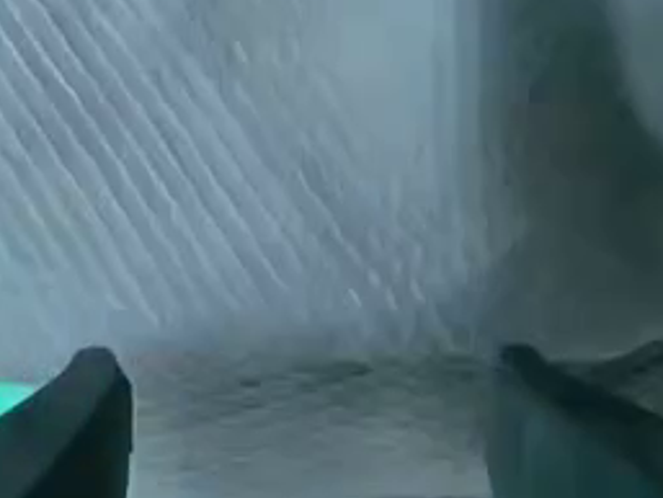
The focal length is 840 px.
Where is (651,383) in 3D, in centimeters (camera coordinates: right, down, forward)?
(4.0, 1.7, 11.3)

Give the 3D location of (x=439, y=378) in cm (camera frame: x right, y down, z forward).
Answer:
(1.4, 1.7, 11.4)

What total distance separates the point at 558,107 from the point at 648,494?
47 mm

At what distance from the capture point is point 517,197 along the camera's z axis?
10.4 centimetres

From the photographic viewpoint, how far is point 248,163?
0.11 metres

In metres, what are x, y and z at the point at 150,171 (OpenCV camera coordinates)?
(-0.024, -0.010, 0.108)

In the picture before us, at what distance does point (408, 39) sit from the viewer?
0.327 feet

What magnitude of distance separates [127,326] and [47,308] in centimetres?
1.3

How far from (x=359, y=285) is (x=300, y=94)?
25 mm

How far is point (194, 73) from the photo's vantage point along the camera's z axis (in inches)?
4.13

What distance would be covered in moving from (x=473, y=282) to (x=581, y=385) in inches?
0.73

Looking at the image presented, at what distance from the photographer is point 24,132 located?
11.0 centimetres

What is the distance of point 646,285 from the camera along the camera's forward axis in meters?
0.11

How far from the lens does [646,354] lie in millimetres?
113

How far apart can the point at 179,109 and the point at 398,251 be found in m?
0.03

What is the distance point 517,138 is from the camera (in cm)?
10.2

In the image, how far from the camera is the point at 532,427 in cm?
9.3
